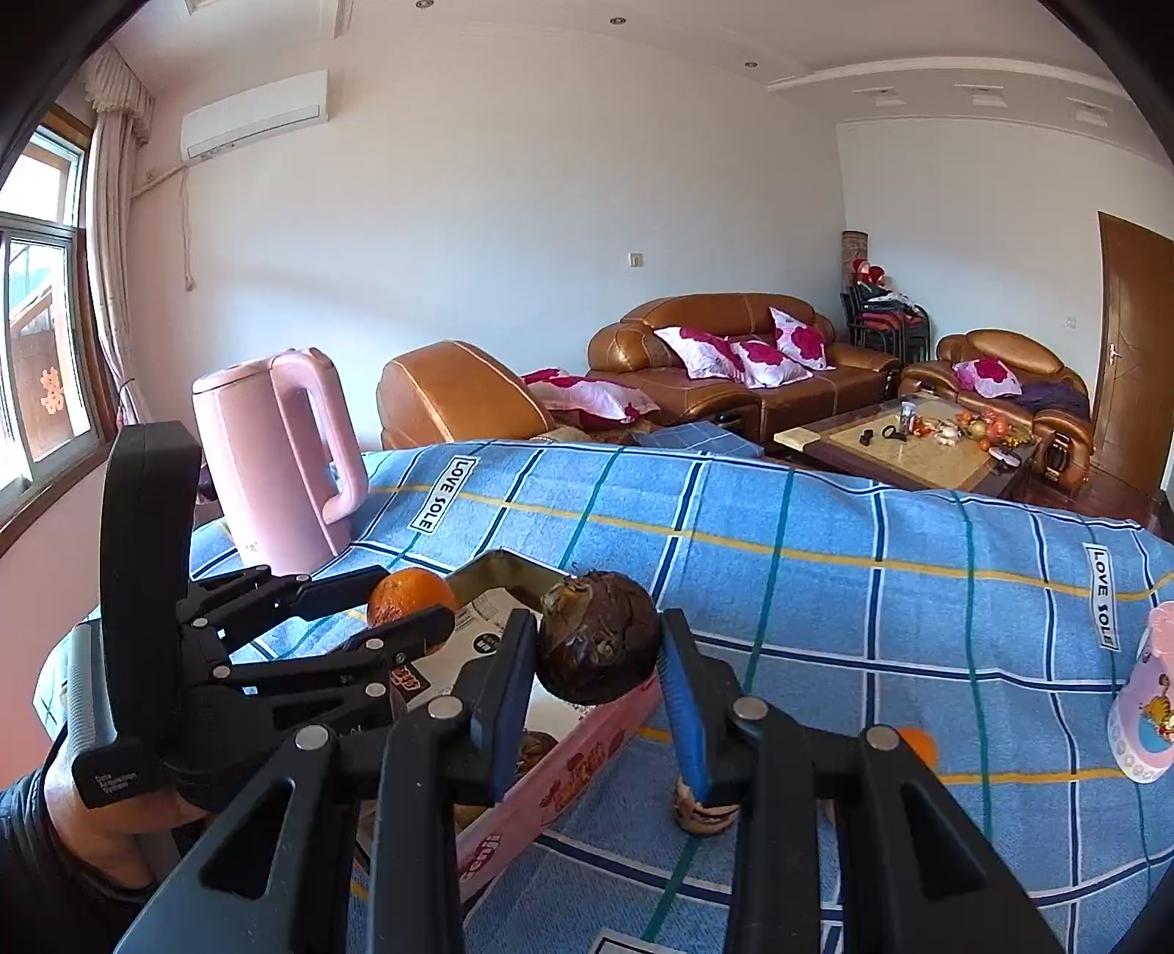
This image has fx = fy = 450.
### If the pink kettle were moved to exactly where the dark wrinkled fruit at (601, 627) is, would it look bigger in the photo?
Yes.

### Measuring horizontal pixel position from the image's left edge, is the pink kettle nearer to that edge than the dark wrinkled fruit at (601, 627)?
Yes.

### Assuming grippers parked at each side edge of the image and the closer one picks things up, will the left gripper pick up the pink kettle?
Yes.

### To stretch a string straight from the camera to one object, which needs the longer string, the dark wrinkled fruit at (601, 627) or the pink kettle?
The pink kettle.

